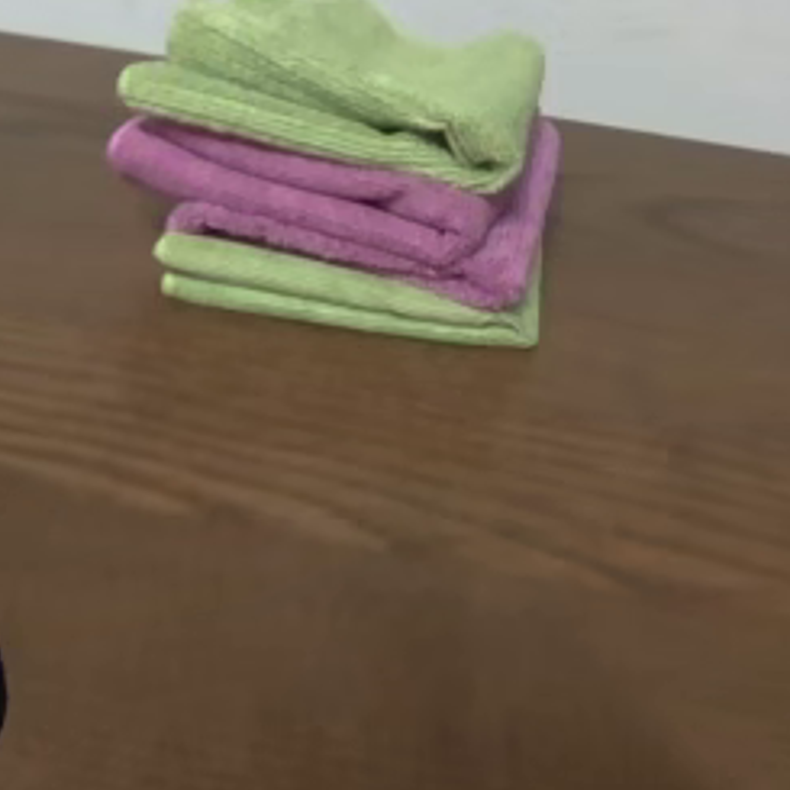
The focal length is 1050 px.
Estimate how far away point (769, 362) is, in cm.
43.5
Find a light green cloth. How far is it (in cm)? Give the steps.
Location: (291, 69)
Opposite edges: (172, 32), (529, 121)
Apparent size = sqrt((529 - 172)**2 + (121 - 32)**2) = 368 px
Physical size ~ 14.0 cm
Distance = focal length * physical size / apparent size = 1050 * 14.0 / 368 = 39.9 cm
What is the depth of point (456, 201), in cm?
39.0
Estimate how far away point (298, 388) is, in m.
0.388
